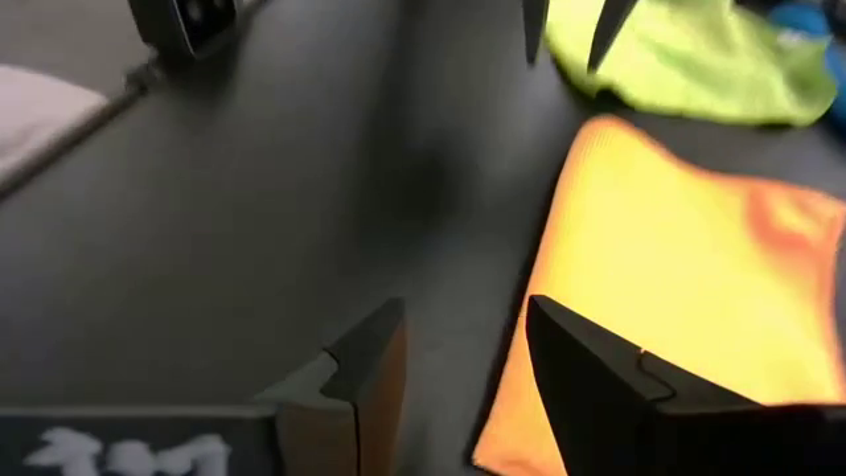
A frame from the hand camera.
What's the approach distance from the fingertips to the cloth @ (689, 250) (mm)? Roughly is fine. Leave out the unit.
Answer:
109
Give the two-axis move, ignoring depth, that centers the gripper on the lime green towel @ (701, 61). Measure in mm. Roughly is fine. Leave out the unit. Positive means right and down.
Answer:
211, -70
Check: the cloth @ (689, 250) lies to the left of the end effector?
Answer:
No.
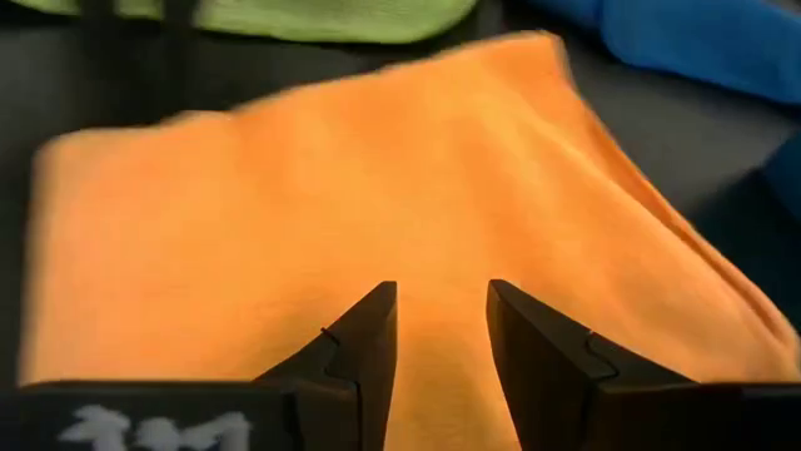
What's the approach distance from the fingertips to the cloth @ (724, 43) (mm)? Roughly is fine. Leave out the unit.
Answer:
178
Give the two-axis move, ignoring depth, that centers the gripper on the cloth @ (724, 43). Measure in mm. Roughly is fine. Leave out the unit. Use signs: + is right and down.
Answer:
188, -75
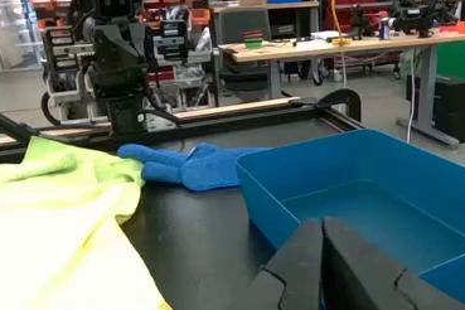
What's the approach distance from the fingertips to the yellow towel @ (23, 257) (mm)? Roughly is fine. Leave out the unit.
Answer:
238
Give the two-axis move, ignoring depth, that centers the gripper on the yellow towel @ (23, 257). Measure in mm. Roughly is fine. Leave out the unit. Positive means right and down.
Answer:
-256, 164
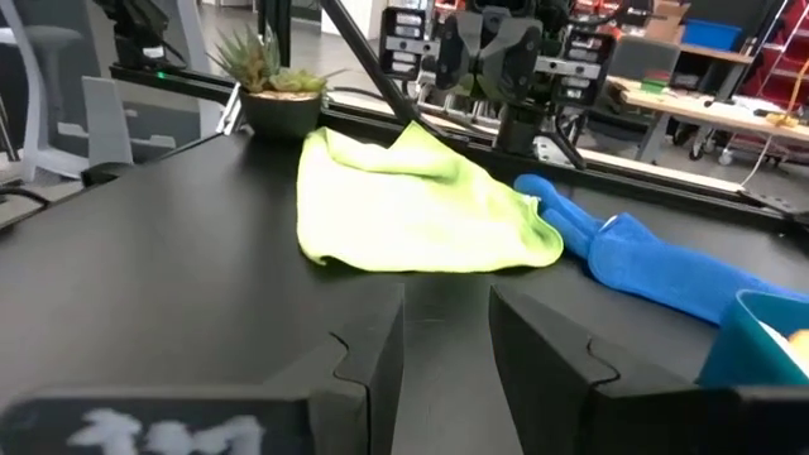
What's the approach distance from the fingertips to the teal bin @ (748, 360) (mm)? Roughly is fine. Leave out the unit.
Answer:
90
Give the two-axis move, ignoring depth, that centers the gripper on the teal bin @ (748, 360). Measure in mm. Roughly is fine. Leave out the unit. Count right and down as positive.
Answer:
178, 91
